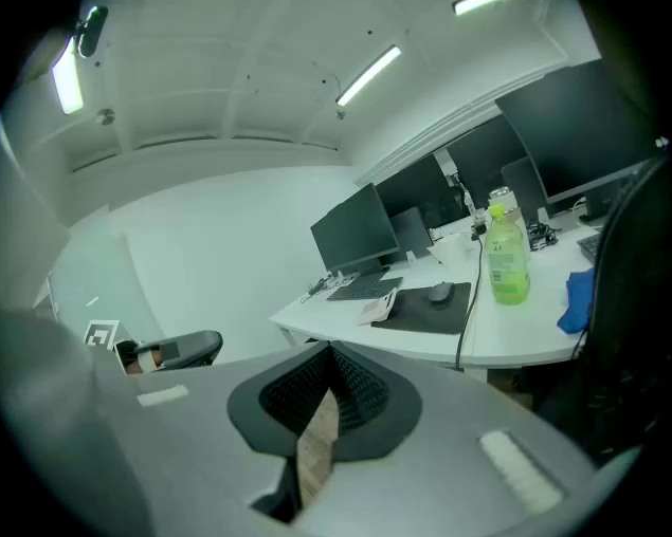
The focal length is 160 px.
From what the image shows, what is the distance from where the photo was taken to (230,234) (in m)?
1.614

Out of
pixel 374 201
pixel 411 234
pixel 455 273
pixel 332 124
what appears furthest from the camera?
pixel 332 124

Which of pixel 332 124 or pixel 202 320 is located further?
pixel 332 124

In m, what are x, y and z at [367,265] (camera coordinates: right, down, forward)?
(0.182, -0.015, 0.904)

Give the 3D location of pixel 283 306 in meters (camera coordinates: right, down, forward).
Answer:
(-0.616, 0.440, 1.789)

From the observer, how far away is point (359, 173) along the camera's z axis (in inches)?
127.50

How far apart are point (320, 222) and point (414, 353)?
0.830 metres

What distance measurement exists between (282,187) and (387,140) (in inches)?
86.41

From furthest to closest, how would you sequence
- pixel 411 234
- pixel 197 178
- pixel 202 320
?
pixel 197 178 > pixel 202 320 > pixel 411 234

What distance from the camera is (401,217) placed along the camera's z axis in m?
0.720

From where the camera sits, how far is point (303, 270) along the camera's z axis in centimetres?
203.7

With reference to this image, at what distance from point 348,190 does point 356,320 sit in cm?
303.1

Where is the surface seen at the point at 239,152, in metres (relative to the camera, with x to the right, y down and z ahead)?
(-1.472, -1.773, 1.901)

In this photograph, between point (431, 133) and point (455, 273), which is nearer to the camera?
point (455, 273)

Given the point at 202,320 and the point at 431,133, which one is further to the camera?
the point at 431,133

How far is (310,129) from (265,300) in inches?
122.25

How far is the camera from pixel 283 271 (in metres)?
1.889

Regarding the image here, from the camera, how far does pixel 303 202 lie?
91.18 inches

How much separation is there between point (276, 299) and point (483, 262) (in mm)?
1821

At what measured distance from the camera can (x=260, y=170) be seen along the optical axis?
2.039 m

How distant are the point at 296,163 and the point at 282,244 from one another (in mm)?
1650

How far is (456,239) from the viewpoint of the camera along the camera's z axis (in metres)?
0.470

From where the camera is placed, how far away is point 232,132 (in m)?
1.801
